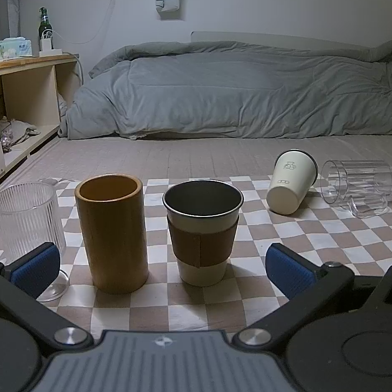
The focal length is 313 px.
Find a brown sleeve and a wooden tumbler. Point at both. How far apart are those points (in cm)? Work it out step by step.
Brown sleeve: pixel (203, 247), depth ≈ 30.8 cm
Wooden tumbler: pixel (113, 231), depth ≈ 30.1 cm
Offset across the image ≈ 9.2 cm
Depth offset = 30.8 - 30.1 = 0.7 cm
Straight-line distance = √(offset across the image² + depth offset²) = √(9.2² + 0.7²) = 9.2 cm
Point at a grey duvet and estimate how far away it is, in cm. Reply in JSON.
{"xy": [268, 93], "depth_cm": 115.1}
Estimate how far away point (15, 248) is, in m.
0.285
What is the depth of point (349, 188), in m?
0.461
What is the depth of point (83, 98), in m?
1.124
